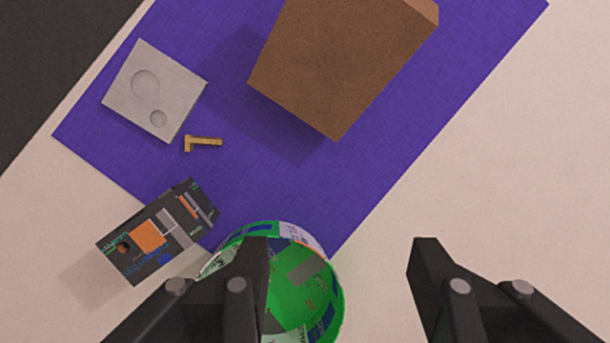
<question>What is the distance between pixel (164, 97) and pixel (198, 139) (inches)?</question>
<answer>2.0</answer>
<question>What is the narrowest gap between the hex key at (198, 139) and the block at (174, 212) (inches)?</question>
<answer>1.0</answer>
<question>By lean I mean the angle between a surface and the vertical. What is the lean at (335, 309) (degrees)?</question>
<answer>4</answer>
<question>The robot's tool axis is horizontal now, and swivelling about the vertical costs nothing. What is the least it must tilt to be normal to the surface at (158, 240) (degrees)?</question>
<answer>90</answer>
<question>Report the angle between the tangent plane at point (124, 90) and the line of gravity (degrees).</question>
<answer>90</answer>
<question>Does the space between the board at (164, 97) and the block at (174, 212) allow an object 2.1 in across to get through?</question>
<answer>No</answer>
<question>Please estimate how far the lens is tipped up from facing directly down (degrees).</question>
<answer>9</answer>
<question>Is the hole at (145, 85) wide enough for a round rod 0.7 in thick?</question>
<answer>Yes</answer>
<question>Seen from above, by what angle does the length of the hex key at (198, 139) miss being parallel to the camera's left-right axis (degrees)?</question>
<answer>5</answer>
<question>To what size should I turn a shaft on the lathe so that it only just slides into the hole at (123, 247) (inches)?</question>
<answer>0.4</answer>
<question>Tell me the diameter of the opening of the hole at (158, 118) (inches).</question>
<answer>0.7</answer>
